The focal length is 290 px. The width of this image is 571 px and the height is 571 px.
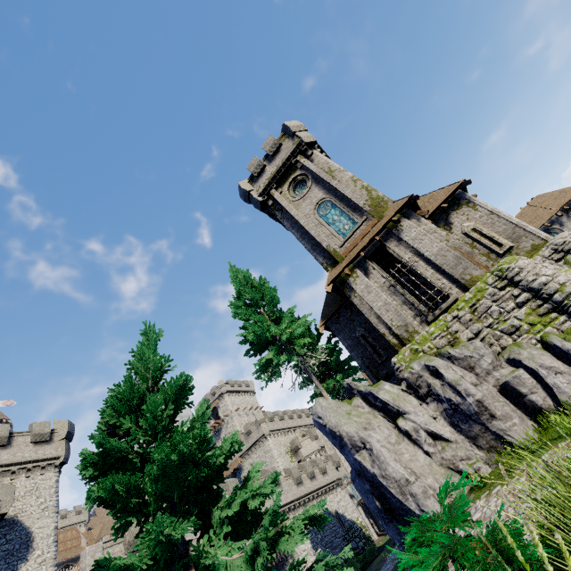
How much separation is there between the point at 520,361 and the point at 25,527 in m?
35.0

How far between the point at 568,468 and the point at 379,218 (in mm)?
15462

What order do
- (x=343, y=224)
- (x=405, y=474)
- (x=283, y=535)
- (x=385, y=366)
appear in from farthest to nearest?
(x=343, y=224) > (x=385, y=366) > (x=405, y=474) > (x=283, y=535)

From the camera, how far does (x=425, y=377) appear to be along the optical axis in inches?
453

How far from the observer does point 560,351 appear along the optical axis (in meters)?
9.45

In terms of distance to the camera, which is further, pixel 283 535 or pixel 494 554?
pixel 283 535

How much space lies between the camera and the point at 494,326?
462 inches

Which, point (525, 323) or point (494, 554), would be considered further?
point (525, 323)

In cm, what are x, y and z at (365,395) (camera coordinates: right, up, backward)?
(377, -520, -1347)

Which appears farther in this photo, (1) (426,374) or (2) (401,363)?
(2) (401,363)

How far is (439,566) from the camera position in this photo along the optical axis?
2.76 meters

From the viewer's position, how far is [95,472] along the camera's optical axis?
264 inches

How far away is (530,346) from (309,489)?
115ft

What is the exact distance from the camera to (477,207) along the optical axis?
16797mm

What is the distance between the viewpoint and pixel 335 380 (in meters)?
19.7

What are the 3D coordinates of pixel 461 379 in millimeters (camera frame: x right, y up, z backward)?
(6157, -3289, -9977)

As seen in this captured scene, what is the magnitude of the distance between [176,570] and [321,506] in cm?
329

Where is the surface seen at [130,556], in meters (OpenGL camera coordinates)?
(-2.66, -4.65, -4.90)

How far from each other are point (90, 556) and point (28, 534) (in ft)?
26.3

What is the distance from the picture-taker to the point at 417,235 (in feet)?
50.1

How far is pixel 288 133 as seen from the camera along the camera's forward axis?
78.9 feet

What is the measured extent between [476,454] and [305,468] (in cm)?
3402

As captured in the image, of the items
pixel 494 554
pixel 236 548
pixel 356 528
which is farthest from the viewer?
pixel 356 528
